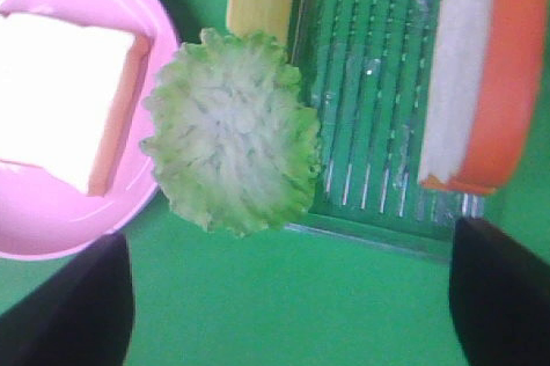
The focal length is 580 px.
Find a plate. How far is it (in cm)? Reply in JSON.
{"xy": [8, 210], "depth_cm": 39.5}
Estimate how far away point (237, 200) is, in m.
0.300
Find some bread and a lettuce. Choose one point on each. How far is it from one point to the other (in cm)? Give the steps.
Bread: at (42, 86), depth ≈ 38.2 cm
Lettuce: at (232, 146), depth ≈ 30.9 cm
Offset in the image plane ≈ 13.5 cm
Depth offset = 38.2 - 30.9 = 7.3 cm
Total distance = sqrt(offset in the image plane^2 + depth offset^2) = sqrt(13.5^2 + 7.3^2) = 15.3 cm
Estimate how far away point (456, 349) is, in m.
0.319
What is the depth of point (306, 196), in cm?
32.2
